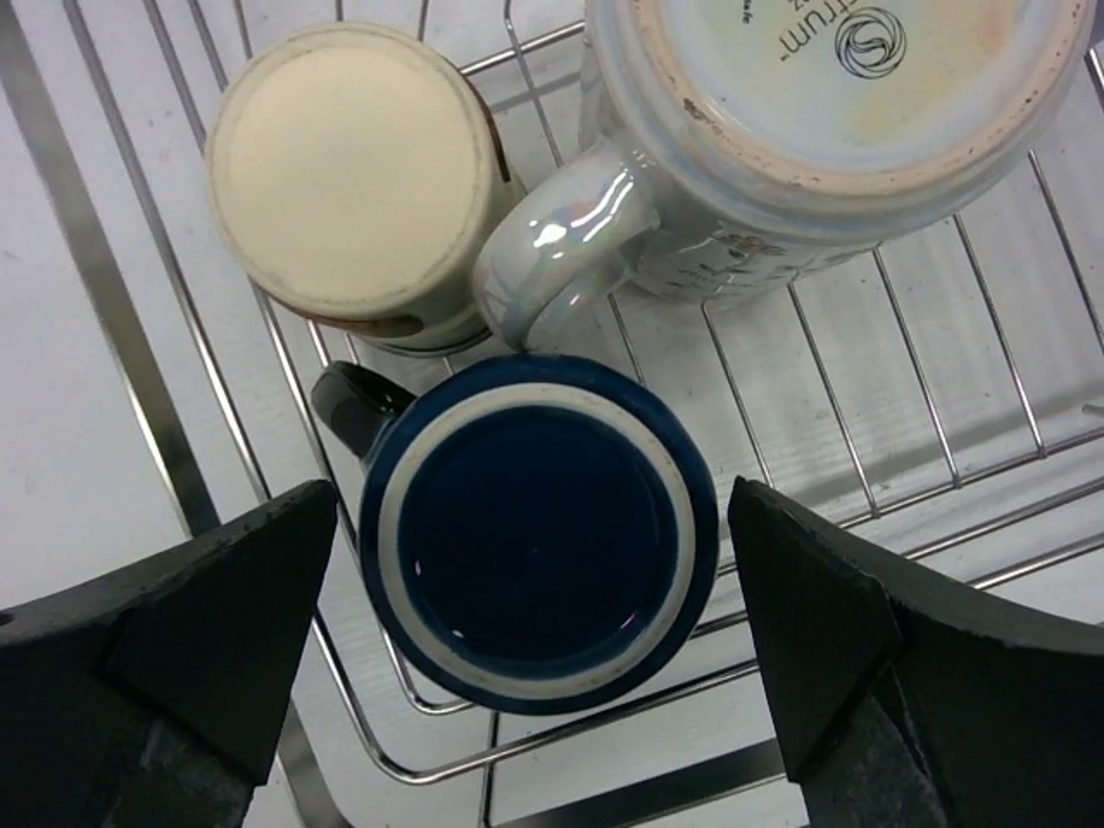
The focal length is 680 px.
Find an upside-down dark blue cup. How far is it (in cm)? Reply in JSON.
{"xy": [539, 533], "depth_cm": 14.7}
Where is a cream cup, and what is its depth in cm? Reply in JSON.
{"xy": [349, 183], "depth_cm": 14.7}
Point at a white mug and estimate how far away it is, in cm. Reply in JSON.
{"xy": [811, 104], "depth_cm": 11.3}
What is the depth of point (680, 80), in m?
0.112
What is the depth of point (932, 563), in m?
0.255
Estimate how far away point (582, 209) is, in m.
0.134
